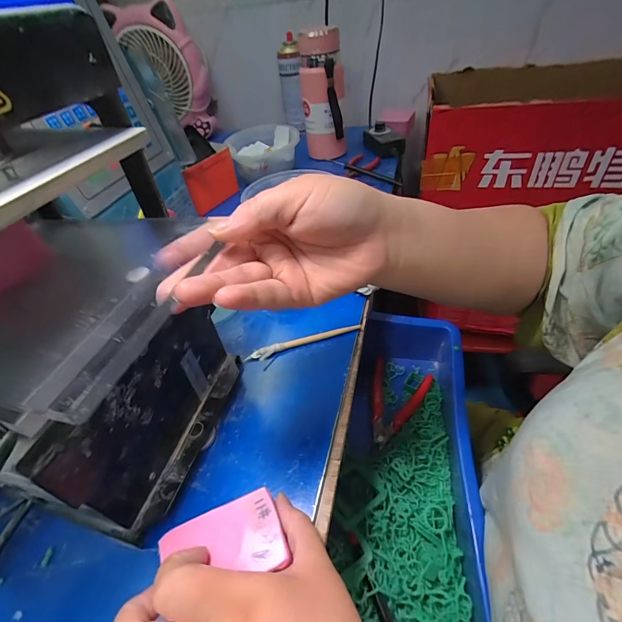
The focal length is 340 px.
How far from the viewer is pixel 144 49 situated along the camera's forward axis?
0.72 m

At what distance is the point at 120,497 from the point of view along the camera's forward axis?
21.5 centimetres

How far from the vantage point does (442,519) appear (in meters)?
0.34

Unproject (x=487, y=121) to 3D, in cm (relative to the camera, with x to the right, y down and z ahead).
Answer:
(26.8, -28.7, 52.1)

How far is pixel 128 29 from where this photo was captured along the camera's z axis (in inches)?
27.64

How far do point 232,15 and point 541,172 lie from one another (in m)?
0.72

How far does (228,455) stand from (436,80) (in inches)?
29.97

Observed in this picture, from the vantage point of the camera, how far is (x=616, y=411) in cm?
17.6

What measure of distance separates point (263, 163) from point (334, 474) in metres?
0.50

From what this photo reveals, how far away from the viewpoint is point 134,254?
22.8 centimetres

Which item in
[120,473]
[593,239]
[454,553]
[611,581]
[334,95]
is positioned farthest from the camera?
[334,95]

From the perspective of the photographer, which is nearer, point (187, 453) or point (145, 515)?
point (145, 515)

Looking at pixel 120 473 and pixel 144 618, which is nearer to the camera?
pixel 144 618

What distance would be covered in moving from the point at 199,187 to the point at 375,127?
1.248ft

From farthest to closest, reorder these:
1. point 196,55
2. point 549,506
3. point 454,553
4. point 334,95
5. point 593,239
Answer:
point 196,55, point 334,95, point 454,553, point 593,239, point 549,506

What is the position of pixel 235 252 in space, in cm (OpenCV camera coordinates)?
(-4.4, -3.3, 19.8)

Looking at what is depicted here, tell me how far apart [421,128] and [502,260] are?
68.8 centimetres

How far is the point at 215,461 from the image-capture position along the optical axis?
0.27m

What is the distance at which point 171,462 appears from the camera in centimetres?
25.6

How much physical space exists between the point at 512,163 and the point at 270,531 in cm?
61.2

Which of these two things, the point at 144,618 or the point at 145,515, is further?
the point at 145,515

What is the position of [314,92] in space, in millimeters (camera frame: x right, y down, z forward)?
(5, -376, 591)

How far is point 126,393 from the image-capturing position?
203 mm
